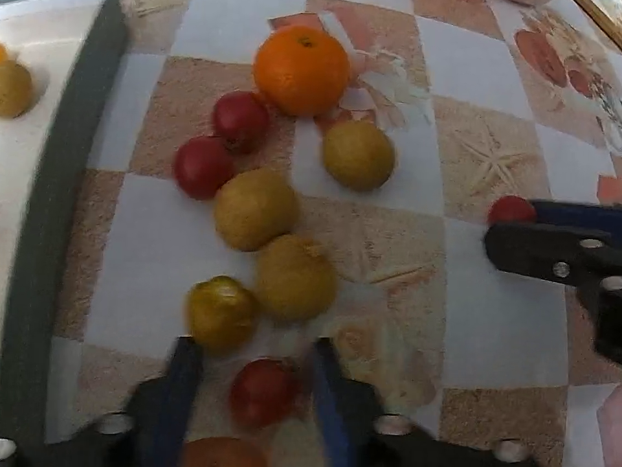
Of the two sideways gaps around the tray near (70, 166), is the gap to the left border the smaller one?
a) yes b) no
a)
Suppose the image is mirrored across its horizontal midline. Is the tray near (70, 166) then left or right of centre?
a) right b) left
b)
